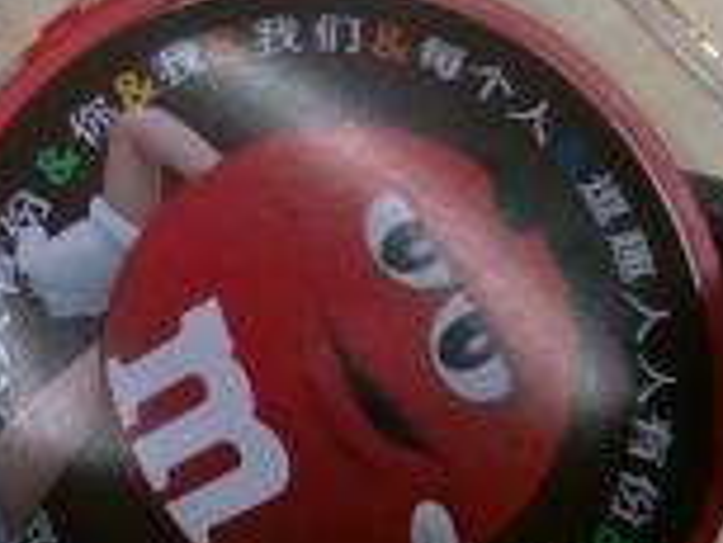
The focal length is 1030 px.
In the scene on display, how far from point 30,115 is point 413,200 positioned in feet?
0.094

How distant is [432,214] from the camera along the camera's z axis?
0.250 ft

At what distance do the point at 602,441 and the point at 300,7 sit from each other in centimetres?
3.8

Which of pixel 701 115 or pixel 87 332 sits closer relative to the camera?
pixel 87 332

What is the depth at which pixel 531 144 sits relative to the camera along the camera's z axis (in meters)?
0.077

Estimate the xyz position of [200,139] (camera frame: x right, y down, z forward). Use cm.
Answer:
(-1.2, -1.0, 7.4)

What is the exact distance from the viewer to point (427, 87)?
0.076 m

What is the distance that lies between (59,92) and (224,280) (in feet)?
0.061

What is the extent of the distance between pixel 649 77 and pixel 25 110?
0.479 ft

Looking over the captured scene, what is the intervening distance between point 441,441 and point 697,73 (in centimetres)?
14.1

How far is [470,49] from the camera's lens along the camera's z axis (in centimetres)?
7.7

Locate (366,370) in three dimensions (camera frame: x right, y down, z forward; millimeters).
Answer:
(0, 7, 76)

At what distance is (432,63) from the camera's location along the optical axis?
0.076m

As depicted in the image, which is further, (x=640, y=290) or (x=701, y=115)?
(x=701, y=115)

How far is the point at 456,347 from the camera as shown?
0.251 feet

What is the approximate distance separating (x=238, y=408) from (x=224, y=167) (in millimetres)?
17

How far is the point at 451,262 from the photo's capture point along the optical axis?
0.076 meters

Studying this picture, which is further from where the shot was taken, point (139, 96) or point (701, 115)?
point (701, 115)

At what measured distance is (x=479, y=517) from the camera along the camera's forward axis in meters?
0.077

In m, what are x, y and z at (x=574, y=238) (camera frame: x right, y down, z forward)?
(0.015, -0.003, 0.078)

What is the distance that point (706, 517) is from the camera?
80mm
